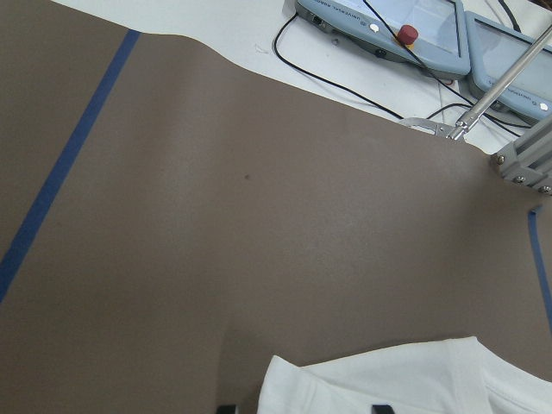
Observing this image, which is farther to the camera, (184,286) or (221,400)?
(184,286)

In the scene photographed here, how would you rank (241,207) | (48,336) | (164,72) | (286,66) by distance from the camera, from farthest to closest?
(286,66) → (164,72) → (241,207) → (48,336)

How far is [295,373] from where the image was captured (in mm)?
245

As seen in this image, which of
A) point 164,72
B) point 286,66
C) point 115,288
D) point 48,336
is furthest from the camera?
point 286,66

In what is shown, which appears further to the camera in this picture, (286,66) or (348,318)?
(286,66)

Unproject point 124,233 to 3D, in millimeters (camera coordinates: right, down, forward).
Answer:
(-96, 15, 255)

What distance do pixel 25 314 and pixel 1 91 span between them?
160mm

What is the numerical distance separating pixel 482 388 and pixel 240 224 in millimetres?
206

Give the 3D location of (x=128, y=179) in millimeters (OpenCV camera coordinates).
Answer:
(-101, -20, 274)

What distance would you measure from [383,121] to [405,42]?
0.925 ft

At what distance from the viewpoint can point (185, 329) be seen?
238 millimetres

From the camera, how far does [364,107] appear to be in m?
0.56

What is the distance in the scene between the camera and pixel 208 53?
0.36m

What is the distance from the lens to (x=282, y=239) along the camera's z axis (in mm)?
290

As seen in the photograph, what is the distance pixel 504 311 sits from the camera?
0.32m

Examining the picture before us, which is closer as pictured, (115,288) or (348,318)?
(115,288)

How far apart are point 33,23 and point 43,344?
250 mm

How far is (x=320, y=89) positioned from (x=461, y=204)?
0.867ft

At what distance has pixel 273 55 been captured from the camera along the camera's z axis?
0.55 m

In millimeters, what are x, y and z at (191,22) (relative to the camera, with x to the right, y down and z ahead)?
(-113, -248, 532)

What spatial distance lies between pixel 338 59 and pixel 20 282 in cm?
51.0

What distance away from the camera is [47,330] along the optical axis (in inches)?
8.46

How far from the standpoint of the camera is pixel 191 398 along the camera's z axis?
0.727ft
